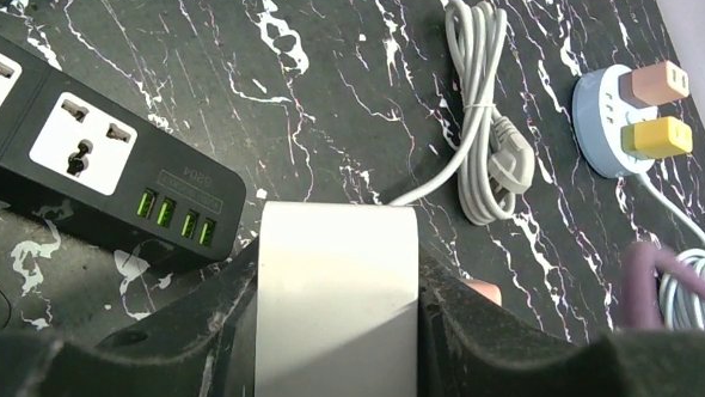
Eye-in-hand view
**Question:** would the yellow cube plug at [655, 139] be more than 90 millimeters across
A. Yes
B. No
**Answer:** B

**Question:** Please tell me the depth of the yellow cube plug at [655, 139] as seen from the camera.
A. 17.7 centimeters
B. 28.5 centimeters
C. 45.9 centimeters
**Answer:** C

